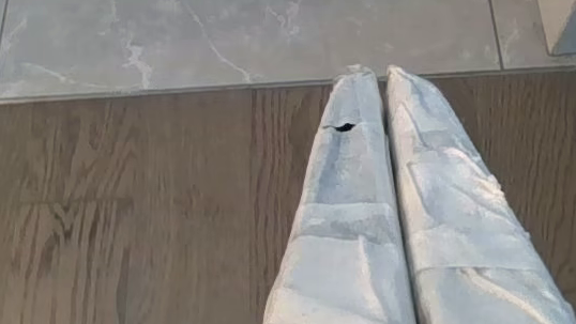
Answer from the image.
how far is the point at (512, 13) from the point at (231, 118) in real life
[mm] 368
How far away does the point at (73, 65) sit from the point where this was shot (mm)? 853
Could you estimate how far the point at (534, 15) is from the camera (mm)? 837
